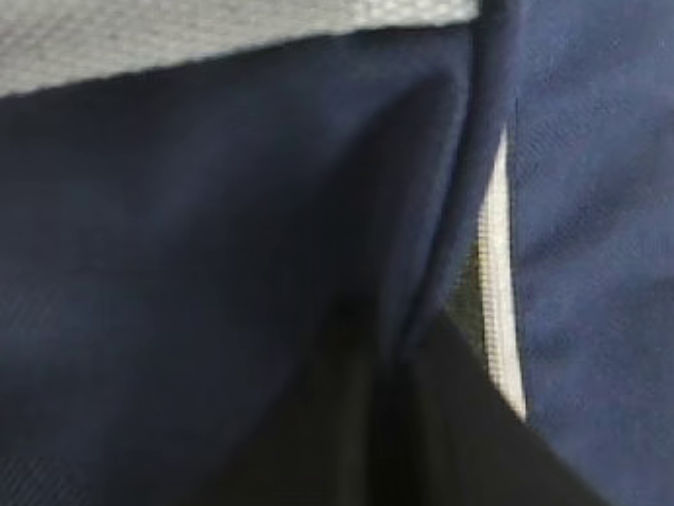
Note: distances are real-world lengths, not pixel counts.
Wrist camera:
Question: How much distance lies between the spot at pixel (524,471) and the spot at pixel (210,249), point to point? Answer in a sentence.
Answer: It comes to 5.3cm.

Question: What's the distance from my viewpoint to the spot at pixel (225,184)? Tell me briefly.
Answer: Depth: 11.7cm.

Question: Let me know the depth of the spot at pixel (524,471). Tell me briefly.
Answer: Approximately 8.2cm.

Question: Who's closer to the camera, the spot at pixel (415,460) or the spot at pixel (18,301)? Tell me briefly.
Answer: The spot at pixel (415,460).

